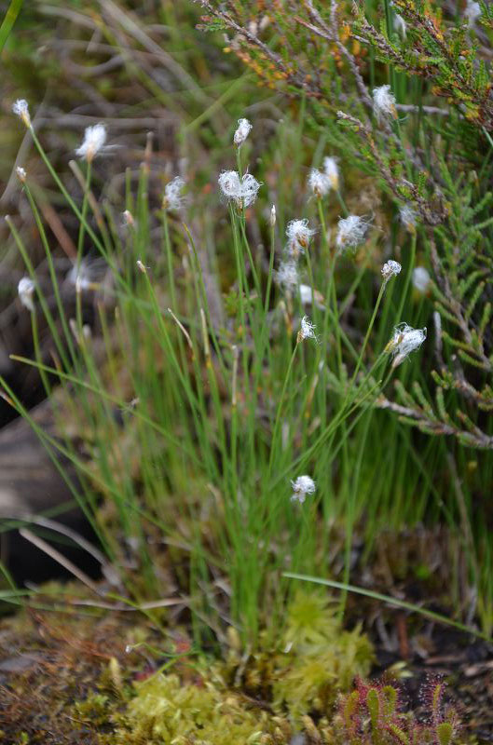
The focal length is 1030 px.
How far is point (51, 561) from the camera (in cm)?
46.0
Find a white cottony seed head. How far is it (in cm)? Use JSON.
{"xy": [404, 342], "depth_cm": 32.6}
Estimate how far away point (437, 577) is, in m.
0.419
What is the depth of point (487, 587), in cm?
39.0
